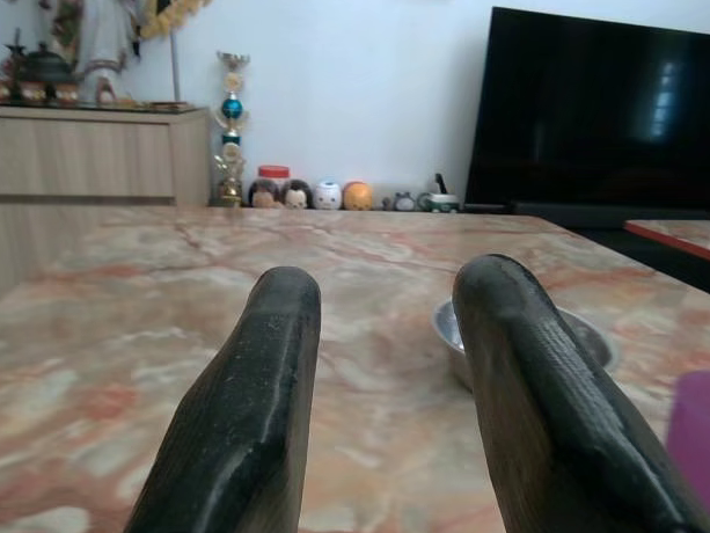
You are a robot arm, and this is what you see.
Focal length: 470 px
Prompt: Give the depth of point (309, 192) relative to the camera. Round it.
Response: 157 cm

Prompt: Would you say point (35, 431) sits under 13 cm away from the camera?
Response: no

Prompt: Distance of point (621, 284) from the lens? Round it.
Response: 66 cm

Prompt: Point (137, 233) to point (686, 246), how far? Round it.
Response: 102 cm

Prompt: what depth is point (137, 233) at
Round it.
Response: 74 cm

